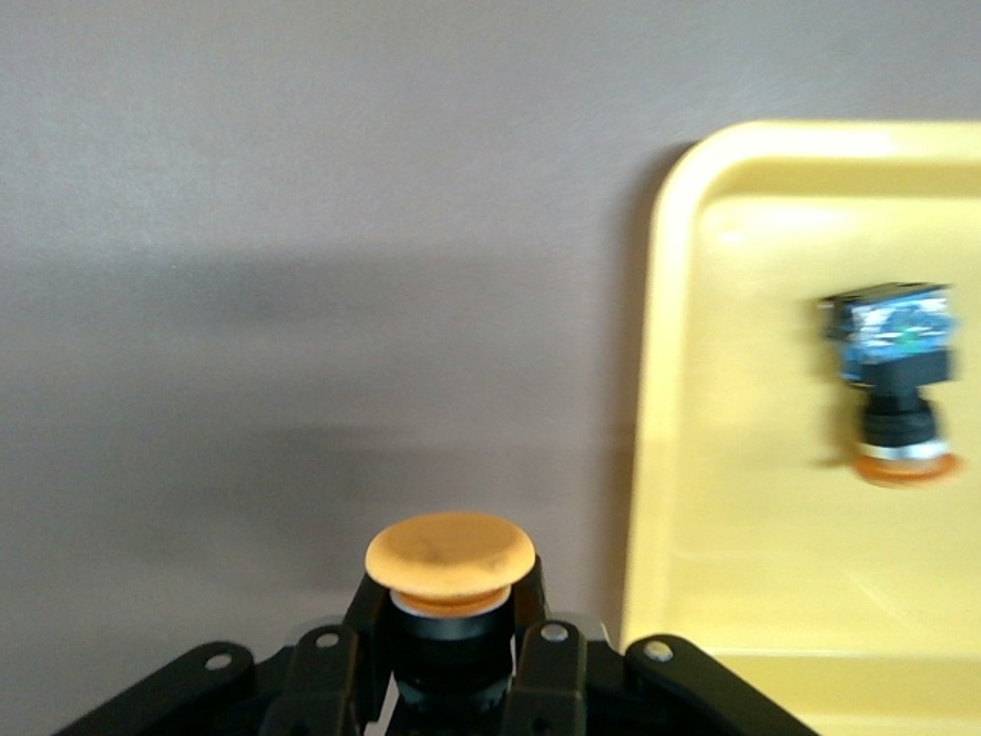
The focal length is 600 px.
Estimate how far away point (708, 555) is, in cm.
27.6
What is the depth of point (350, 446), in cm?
26.8
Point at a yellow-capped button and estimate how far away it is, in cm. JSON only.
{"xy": [451, 555], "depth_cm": 13.1}
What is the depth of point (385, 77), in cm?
23.3
